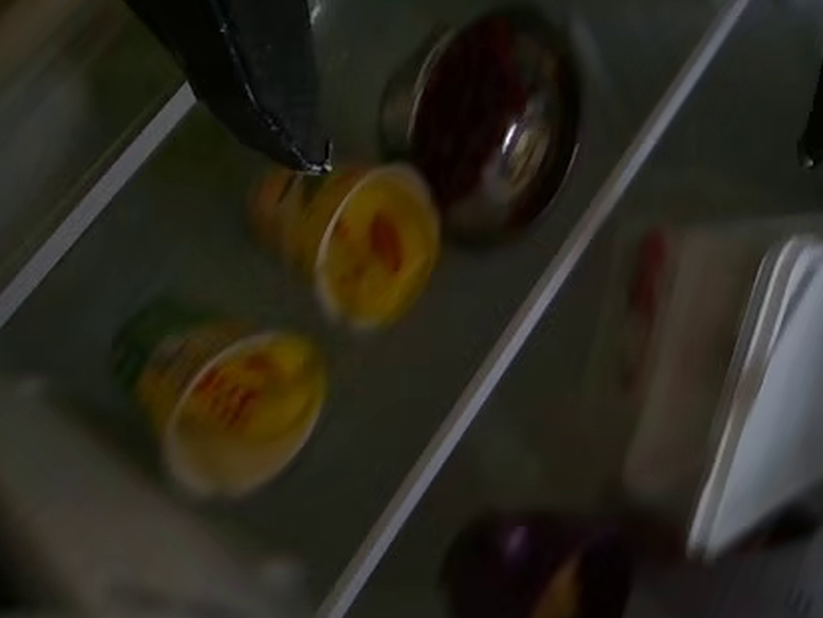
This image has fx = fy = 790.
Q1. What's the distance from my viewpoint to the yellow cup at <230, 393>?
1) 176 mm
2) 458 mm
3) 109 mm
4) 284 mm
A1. 2

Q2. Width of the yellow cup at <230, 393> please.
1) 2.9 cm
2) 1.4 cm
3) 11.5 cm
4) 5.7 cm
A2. 3

